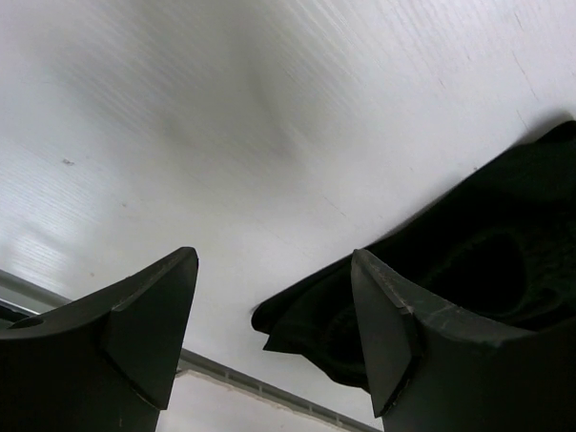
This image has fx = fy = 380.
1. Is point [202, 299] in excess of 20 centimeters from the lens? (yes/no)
Yes.
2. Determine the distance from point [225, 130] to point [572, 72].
15.8 centimeters.
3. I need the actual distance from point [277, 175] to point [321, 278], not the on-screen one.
9.8 centimeters.
